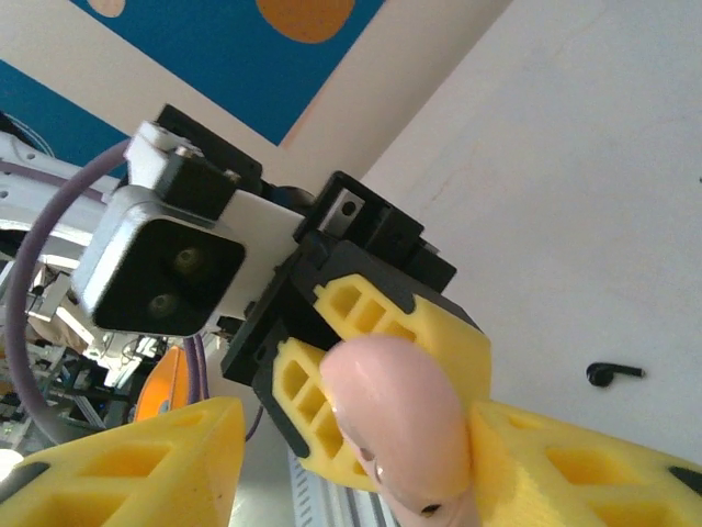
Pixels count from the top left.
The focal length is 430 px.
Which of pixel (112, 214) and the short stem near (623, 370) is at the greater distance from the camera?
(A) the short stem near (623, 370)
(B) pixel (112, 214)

A

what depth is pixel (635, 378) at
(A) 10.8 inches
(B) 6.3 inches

A

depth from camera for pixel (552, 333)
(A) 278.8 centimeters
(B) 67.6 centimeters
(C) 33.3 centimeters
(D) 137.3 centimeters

C

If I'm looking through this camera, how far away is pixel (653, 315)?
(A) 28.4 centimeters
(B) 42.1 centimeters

A

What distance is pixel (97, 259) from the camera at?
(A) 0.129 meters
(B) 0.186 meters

A

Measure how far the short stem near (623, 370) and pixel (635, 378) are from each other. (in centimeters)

0.9 centimeters

